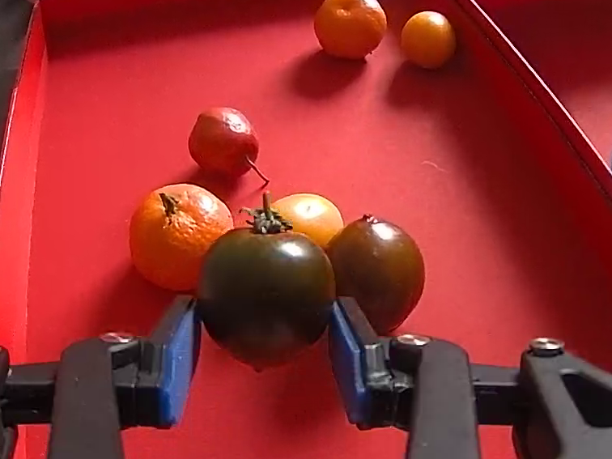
1. How wide does the hand have to open to take the orange tomato near (427, 36) (cm)? Leave out the unit.
3.1
2. Which of these two is further from the camera: the dark tomato near (377, 263), the red tray near (453, 154)?
red tray
3. How far into the scene is the orange tomato near (427, 36), counting from the camera (cm)? Leave out the unit.
31.1
